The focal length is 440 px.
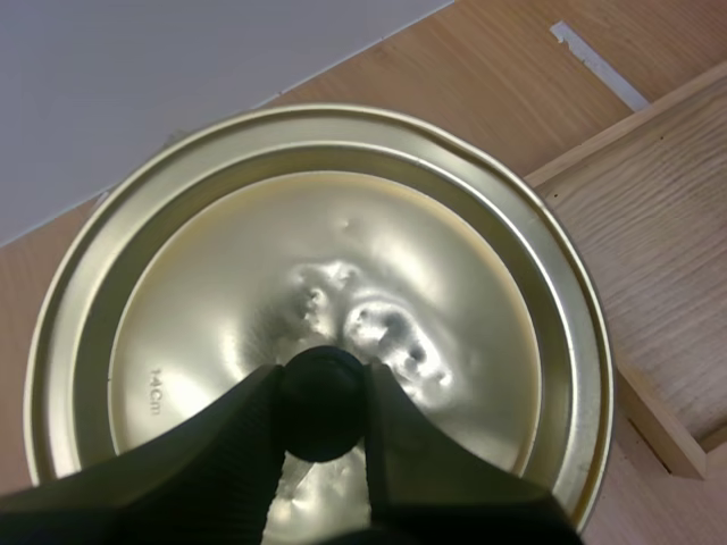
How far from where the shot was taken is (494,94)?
288 millimetres

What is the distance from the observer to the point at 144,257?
151 mm

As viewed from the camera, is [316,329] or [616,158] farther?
[616,158]

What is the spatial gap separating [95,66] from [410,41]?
0.23 meters

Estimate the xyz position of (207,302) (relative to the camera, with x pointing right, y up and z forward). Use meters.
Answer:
(-0.056, -0.011, 0.150)

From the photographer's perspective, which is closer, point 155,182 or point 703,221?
point 155,182

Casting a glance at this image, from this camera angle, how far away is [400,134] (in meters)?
0.15

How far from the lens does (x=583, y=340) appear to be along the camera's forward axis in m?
0.14

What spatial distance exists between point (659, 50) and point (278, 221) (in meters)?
0.29

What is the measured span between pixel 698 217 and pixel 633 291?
59mm

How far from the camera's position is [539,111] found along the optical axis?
0.28 metres

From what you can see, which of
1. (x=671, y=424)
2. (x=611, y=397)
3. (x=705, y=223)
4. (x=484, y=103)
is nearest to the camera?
(x=611, y=397)

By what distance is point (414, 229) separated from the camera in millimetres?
156

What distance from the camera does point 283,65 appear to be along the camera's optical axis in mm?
302

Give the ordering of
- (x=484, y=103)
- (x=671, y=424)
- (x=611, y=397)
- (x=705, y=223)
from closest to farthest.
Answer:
(x=611, y=397) → (x=671, y=424) → (x=705, y=223) → (x=484, y=103)

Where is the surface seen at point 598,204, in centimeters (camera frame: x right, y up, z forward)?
(12.8, 3.8, 24.8)

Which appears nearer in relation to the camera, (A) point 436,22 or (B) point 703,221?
(B) point 703,221

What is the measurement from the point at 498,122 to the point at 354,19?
0.12m

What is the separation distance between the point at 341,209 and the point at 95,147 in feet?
0.75

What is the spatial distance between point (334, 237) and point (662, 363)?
18.1cm

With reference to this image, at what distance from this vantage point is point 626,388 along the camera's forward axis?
20.7cm

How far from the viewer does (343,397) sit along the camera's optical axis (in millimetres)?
111

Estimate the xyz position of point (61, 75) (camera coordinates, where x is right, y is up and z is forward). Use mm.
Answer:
(-223, 141, 315)
